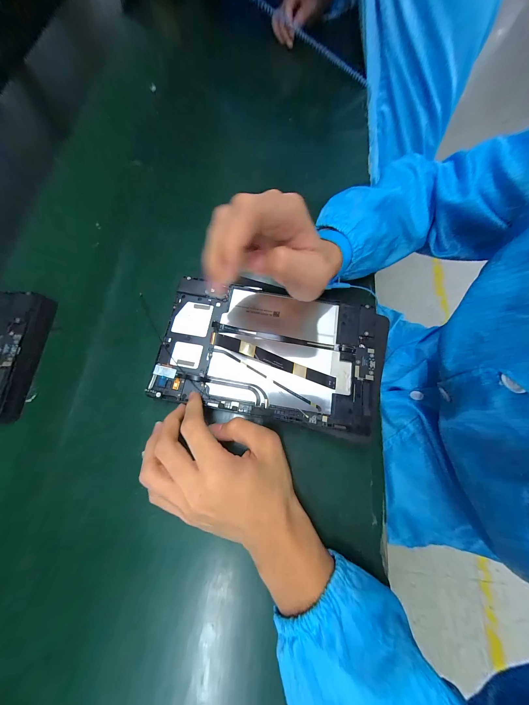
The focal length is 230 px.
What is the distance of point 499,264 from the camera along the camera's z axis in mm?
227

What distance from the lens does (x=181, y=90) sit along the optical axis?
2.801 ft

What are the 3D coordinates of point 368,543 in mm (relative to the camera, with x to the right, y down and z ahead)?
(102, 186, 228)

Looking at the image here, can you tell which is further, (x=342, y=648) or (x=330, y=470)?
(x=330, y=470)

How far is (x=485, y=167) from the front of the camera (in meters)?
0.26

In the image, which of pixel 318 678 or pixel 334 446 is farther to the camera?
pixel 334 446

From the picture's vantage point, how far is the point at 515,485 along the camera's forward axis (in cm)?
20.9

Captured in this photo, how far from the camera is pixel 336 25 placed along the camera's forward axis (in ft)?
1.88

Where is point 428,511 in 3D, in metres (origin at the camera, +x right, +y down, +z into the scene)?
(0.249, 0.240, 0.354)

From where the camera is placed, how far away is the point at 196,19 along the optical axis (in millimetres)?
606

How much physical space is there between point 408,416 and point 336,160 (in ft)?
2.34

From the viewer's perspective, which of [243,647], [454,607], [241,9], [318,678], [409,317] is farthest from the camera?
[409,317]

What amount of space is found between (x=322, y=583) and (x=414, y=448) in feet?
0.95

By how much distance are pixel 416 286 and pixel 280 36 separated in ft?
3.39

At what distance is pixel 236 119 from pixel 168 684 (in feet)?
4.37

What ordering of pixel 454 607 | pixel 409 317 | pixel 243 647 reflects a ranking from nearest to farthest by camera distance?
1. pixel 243 647
2. pixel 454 607
3. pixel 409 317

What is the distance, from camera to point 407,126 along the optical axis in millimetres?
535

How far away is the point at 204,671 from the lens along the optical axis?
0.657ft

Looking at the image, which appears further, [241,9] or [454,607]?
[454,607]

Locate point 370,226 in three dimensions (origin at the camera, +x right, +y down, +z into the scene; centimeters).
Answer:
(11.4, -13.6, 25.3)

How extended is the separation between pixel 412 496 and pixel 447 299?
3.691ft

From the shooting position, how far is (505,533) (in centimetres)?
21.0

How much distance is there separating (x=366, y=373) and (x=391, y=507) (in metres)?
0.28
